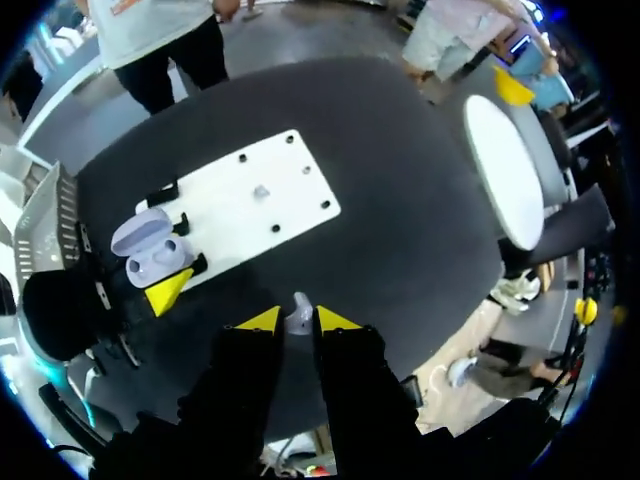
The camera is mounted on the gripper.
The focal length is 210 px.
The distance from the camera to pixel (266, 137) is 32cm.
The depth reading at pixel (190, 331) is 25cm.
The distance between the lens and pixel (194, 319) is 26cm.
